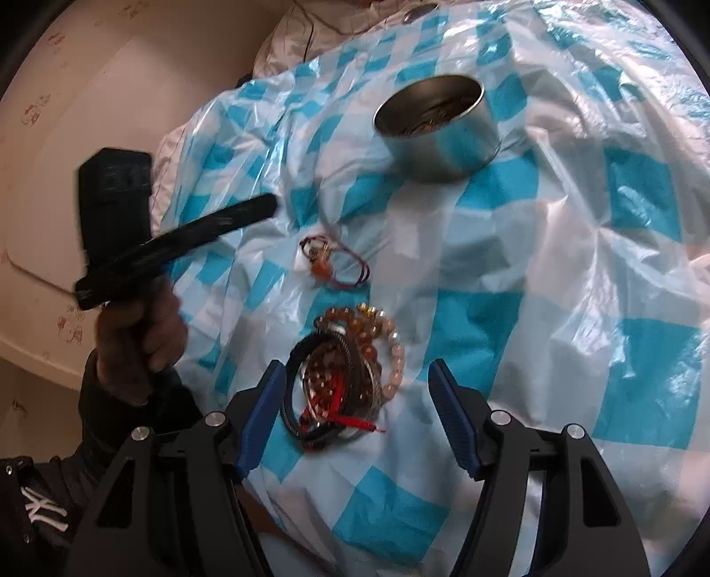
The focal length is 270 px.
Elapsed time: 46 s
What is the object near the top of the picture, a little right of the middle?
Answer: A round metal container
How far back from the lens is pixel (206, 120) in meters?
Answer: roughly 0.371 m
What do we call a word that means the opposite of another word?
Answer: A word that means the opposite of another is called an antonym.
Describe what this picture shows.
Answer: A gripper is held above a pile of bracelets on a blue-and-white checked plastic sheet, with a metal container further back and a person's hand holding a black device on the left.
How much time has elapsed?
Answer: 46 seconds
